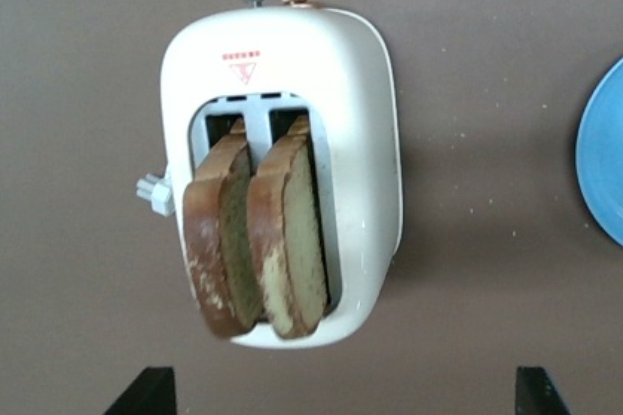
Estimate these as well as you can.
Along where the gripper points, the separation between its tips and the bread slices is 0.129 m.
To line the gripper up with the bread slices, it should move 0.054 m to the left and 0.015 m up.
